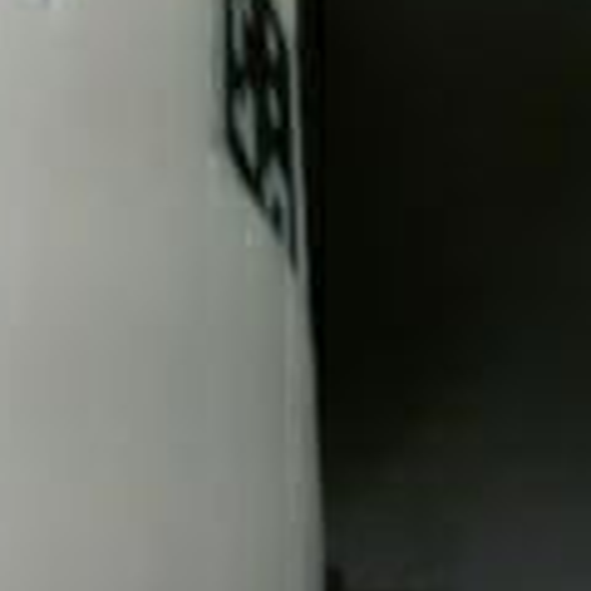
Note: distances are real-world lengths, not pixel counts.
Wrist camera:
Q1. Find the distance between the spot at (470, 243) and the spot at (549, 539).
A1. roughly 29 millimeters

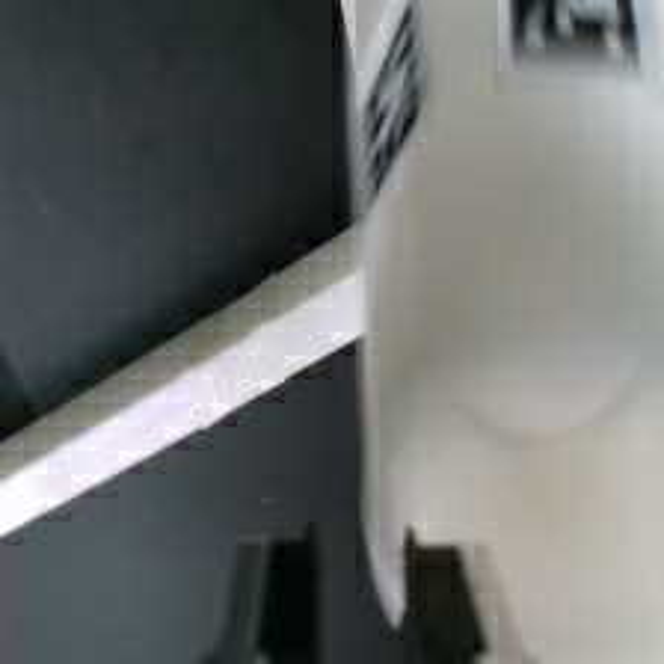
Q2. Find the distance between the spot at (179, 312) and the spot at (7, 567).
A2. roughly 194 millimeters

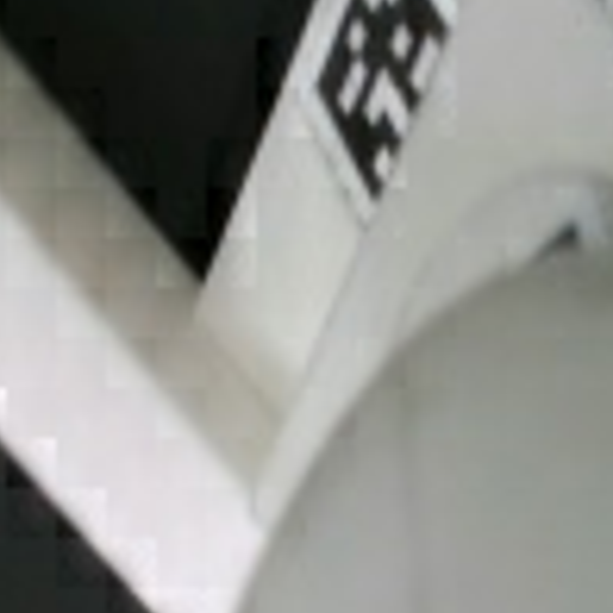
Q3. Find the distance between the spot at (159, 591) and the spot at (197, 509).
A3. roughly 11 millimeters

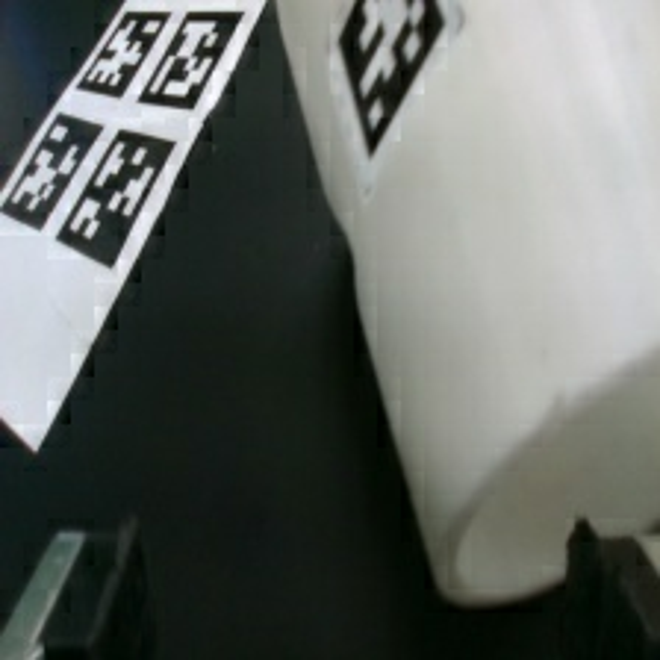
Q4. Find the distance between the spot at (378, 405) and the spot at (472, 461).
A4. roughly 71 millimeters

